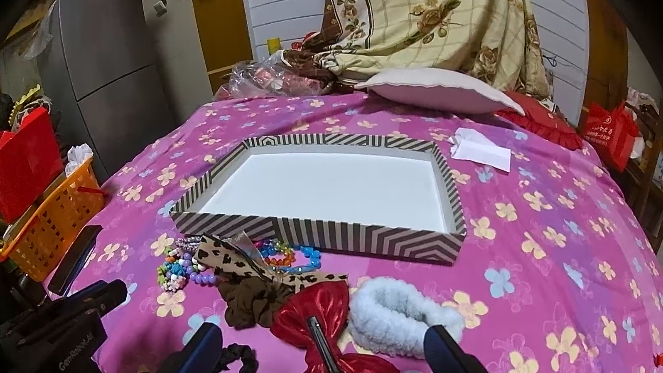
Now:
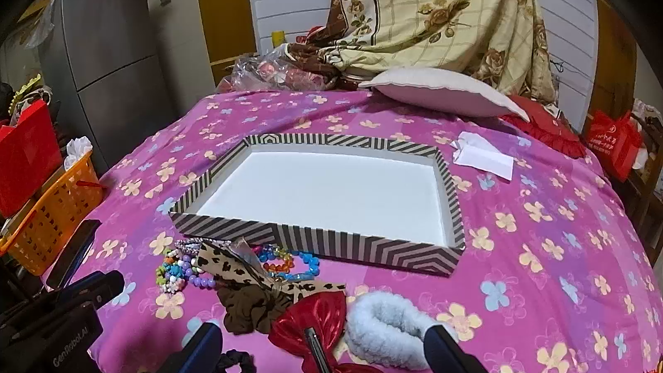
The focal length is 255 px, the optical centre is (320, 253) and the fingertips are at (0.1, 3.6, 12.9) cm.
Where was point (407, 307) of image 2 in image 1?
[411, 293]
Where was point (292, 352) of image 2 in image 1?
[295, 344]
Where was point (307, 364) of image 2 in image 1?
[311, 355]
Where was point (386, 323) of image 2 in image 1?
[391, 309]
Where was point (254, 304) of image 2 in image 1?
[256, 296]
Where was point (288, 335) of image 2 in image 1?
[291, 326]
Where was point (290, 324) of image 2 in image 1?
[293, 314]
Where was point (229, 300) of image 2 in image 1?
[230, 293]
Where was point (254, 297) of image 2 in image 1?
[255, 289]
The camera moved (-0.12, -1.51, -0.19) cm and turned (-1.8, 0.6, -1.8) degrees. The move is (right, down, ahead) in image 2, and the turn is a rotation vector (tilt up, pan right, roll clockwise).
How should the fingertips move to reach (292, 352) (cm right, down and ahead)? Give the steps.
Match in image 1: (295, 344)
Lens distortion: too large to triangulate
Estimated depth ≈ 18.8 cm
Right of the camera ≈ -2.2 cm
Down from the camera ≈ 7.7 cm
Offset = (right, down, depth) − fingertips = (-2.2, 7.7, 18.8) − (0.1, 3.6, 12.9) = (-2.3, 4.1, 5.9) cm
Is that point where the fingertips would close? no
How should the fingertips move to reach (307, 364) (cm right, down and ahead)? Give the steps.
Match in image 1: (311, 355)
Lens distortion: too large to triangulate
Estimated depth ≈ 17.4 cm
Right of the camera ≈ -0.9 cm
Down from the camera ≈ 8.1 cm
Offset = (right, down, depth) − fingertips = (-0.9, 8.1, 17.4) − (0.1, 3.6, 12.9) = (-1.0, 4.5, 4.5) cm
Is that point where the fingertips would close? no
